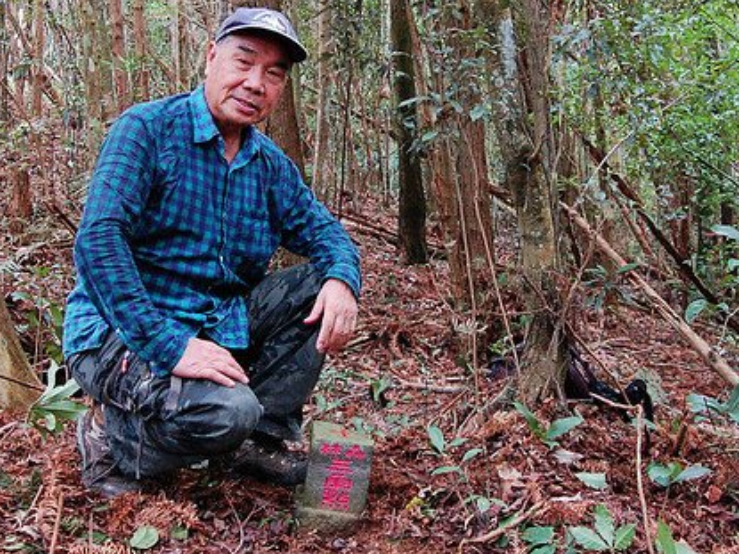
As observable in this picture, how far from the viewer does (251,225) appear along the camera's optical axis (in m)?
2.98

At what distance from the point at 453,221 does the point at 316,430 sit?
2784 millimetres

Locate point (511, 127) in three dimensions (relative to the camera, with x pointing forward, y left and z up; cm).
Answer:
(352, -56, 60)

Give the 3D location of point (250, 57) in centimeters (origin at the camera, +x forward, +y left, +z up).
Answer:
(275, 38, 69)

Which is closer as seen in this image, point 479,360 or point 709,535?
point 709,535

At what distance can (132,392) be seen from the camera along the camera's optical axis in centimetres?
272

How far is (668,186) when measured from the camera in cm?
609

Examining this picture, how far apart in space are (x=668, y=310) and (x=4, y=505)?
2303 millimetres

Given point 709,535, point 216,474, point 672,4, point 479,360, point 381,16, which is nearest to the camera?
point 709,535

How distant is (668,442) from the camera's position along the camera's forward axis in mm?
2992

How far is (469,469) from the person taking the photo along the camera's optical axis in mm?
3102

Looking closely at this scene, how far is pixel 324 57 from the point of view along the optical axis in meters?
6.72

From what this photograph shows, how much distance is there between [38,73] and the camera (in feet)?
26.1

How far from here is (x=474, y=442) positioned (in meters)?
3.30

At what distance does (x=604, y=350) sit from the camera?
5149 mm

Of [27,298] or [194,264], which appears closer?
[194,264]

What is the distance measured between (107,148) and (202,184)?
0.31m

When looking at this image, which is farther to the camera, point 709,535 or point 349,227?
point 349,227

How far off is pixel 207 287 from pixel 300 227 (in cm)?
42

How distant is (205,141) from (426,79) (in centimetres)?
240

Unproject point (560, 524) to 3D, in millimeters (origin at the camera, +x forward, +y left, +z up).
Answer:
(2659, -550, -713)

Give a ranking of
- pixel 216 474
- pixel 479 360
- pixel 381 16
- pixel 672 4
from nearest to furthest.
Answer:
pixel 216 474
pixel 479 360
pixel 672 4
pixel 381 16

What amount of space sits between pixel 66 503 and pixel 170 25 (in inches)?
422
